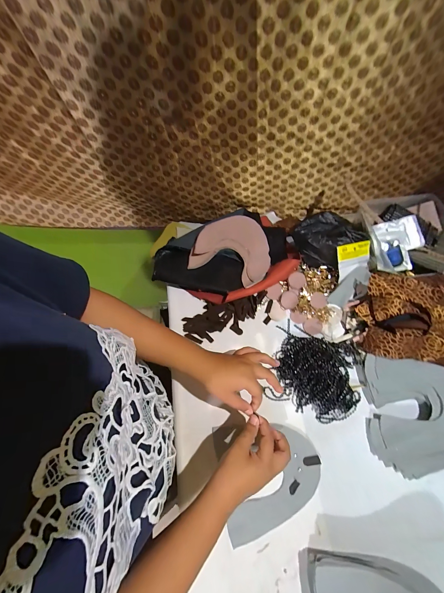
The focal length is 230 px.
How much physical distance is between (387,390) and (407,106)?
0.482 metres

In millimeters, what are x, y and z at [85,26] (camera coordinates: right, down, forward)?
(-177, -349, 302)

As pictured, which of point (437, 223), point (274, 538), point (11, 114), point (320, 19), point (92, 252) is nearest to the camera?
point (320, 19)

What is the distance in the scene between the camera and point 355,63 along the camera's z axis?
331 millimetres

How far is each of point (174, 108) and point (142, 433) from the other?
0.468 metres

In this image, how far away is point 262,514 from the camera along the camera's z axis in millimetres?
355

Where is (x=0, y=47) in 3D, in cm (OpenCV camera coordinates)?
(-28.9, -32.6, 30.5)

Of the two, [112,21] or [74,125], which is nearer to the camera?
[112,21]

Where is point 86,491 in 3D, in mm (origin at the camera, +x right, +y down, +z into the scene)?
(-91, 130, 156)

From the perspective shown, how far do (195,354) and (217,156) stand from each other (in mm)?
378

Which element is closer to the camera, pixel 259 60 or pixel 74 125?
pixel 259 60

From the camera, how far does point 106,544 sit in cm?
15.7

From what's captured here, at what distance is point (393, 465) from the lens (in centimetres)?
38.4

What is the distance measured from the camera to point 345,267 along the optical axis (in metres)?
0.466

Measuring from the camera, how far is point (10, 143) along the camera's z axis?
1.405 feet

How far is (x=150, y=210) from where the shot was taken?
614 mm

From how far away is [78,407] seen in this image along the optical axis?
16.6 centimetres

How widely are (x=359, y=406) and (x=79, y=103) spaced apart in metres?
0.688

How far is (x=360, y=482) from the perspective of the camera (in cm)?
37.6

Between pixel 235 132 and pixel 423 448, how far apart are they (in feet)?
2.018

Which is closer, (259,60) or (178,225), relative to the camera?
(259,60)

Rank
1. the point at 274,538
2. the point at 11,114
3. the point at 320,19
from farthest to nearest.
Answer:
the point at 11,114 → the point at 274,538 → the point at 320,19

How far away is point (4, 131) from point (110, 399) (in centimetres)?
52.0
